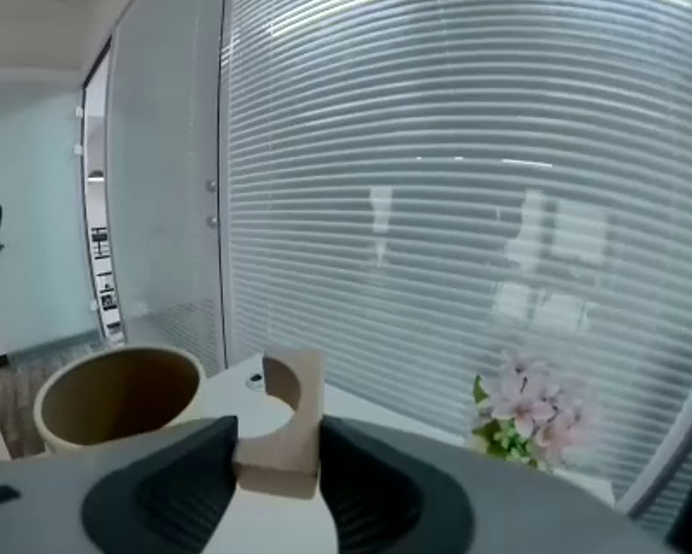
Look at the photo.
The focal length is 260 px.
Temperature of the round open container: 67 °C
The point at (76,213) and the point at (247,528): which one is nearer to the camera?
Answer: The point at (247,528).
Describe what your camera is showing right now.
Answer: A gripper with dark fingers holds a light wooden piece with a curved cutout above a white surface, with a round open container to the left, pink flowers to the right, and a glass partition with blinds behind.
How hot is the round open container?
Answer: The round open container is at 67 °C.
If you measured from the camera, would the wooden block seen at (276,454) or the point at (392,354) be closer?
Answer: The wooden block seen at (276,454).
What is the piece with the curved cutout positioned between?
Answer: It is between your two dark gripper fingers.
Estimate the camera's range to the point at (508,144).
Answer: 0.361 m.
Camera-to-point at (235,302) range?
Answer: 0.678 m.
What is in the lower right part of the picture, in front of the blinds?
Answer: It is a bunch of pink flowers with some green leaves.
